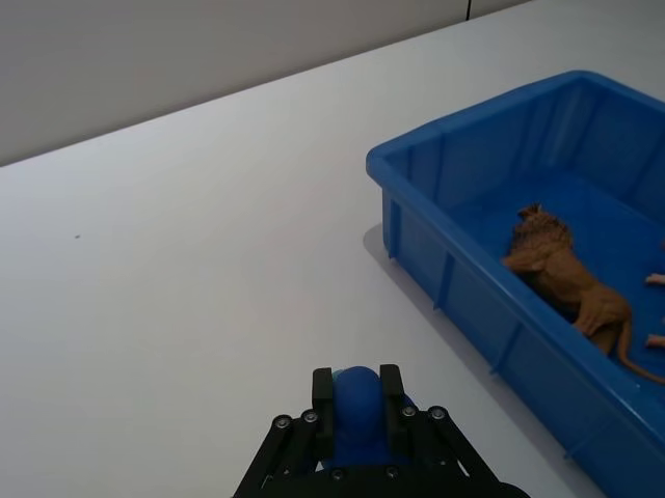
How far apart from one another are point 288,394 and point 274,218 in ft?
0.415

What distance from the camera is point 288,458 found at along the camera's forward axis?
0.412 ft

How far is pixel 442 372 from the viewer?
7.93 inches

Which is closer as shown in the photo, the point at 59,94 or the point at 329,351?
the point at 329,351

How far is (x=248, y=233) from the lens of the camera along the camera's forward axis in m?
0.272

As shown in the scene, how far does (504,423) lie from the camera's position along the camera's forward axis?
0.185m

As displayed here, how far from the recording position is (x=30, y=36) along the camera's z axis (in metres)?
0.313

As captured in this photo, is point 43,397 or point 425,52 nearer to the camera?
point 43,397

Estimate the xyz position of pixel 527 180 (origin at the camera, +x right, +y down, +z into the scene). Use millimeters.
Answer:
(140, -46, 296)

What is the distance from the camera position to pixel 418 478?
0.108 meters

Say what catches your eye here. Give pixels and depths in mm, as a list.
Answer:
- lion (561,275): 215 mm
- box (417,171): 237 mm

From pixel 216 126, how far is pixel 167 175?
0.080 m

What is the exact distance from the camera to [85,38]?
0.332m

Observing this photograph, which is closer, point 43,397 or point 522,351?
point 522,351

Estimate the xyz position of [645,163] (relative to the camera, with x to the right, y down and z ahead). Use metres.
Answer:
(0.193, -0.049, 0.251)

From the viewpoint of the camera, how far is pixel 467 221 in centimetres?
26.8

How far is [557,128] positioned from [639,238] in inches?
3.49

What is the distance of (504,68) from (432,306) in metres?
0.318
